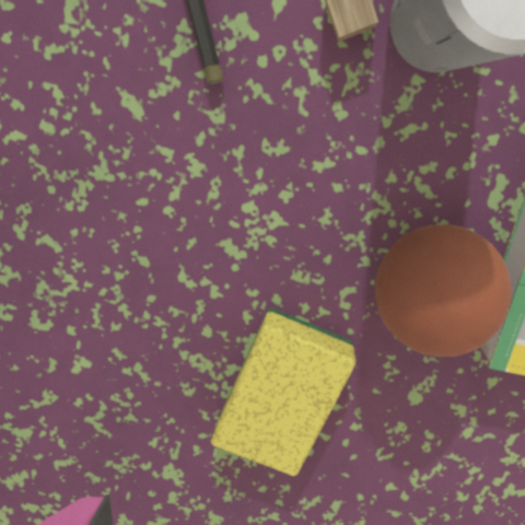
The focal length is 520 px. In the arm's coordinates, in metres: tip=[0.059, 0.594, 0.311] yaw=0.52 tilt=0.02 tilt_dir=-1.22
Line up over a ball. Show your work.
Ball: at (443, 290)
Spot straight below the gripper: (339, 203)
Gap right in the image ≈ 0.050 m
Gap up in the image ≈ -0.029 m
Image right, in the arm's axes = (cos(yaw), sin(yaw)) = (cos(0.52), sin(0.52)) = (0.868, 0.497)
Image up, in the arm's axes = (-sin(yaw), cos(yaw)) = (-0.497, 0.868)
Move = gap right × image right + gap up × image up = 0.050 × (0.868, 0.497) + (-0.029) × (-0.497, 0.868) = (0.058, 0.000) m
Target = tip + move = (0.059, 0.594) + (0.058, 0.000) = (0.117, 0.594) m
Distance to move = √(0.058² + 0.000²) = 0.058 m
Lined up before moving (within 0.02 m)? 0.058 ≥ 0.02, so no
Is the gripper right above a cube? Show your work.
Cube: at (351, 16)
Spot straight below the gripper: (339, 203)
Gap right in the image ≈ 0.004 m
Gap up in the image ≈ 0.101 m
Image right, in the arm's axes = (cos(yaw), sin(yaw)) = (cos(0.52), sin(0.52)) = (0.868, 0.497)
Image up, in the arm's axes = (-sin(yaw), cos(yaw)) = (-0.497, 0.868)
Move = gap right × image right + gap up × image up = 0.004 × (0.868, 0.497) + 0.101 × (-0.497, 0.868) = (-0.047, 0.090) m
Target = tip + move = (0.059, 0.594) + (-0.047, 0.090) = (0.012, 0.684) m
Distance to move = √((-0.047)² + 0.090²) = 0.102 m
Lined up (within 0.02 m)? 0.102 ≥ 0.02, so no
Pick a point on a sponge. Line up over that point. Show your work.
Sponge: at (283, 392)
Spot straight below the gripper: (339, 203)
Gap right in the image ≈ -0.034 m
Gap up in the image ≈ -0.113 m
Image right, in the arm's axes = (cos(yaw), sin(yaw)) = (cos(0.52), sin(0.52)) = (0.868, 0.497)
Image up, in the arm's axes = (-sin(yaw), cos(yaw)) = (-0.497, 0.868)
Move = gap right × image right + gap up × image up = -0.034 × (0.868, 0.497) + (-0.113) × (-0.497, 0.868) = (0.027, -0.115) m
Target = tip + move = (0.059, 0.594) + (0.027, -0.115) = (0.086, 0.479) m
Distance to move = √(0.027² + (-0.115)²) = 0.118 m
Lined up before moving (within 0.02 m)? 0.118 ≥ 0.02, so no
